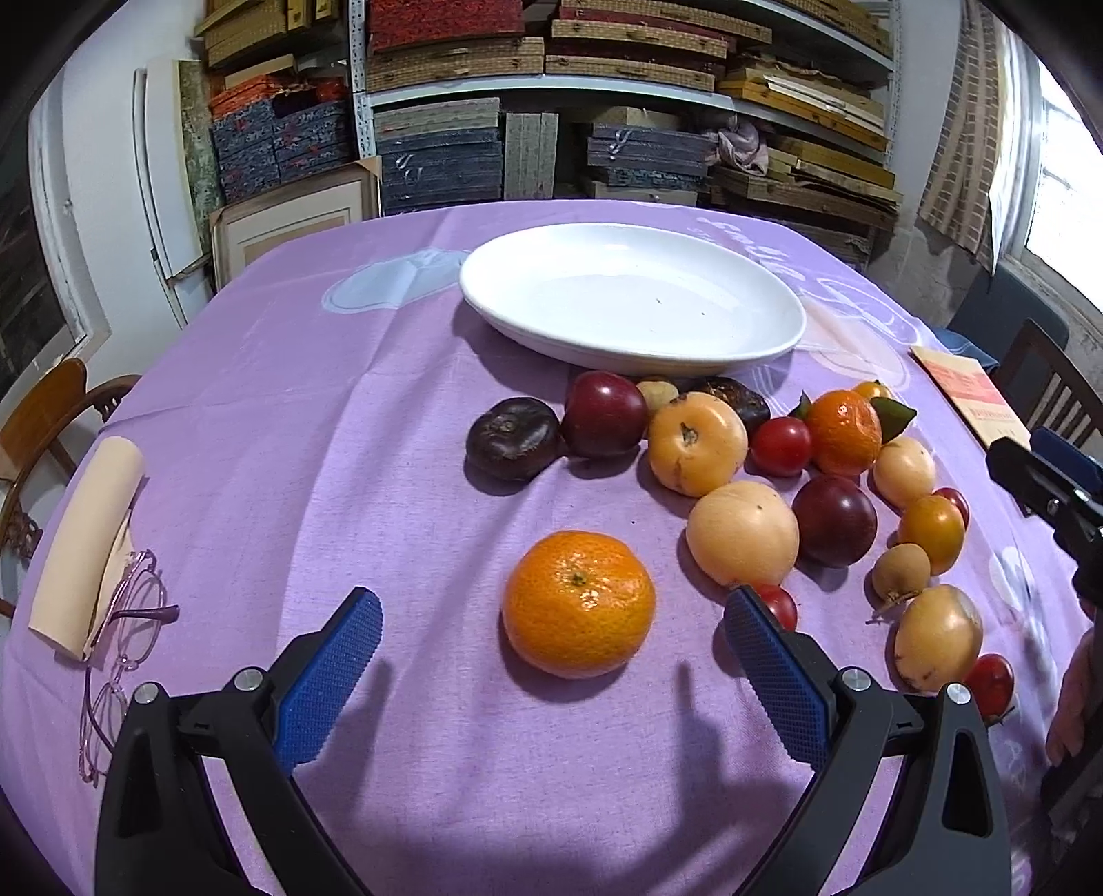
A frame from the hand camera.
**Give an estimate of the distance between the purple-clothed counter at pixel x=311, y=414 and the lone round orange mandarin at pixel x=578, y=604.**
About 20.6 centimetres

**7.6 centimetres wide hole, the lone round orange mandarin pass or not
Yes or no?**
Yes

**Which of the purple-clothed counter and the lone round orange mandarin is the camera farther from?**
The purple-clothed counter

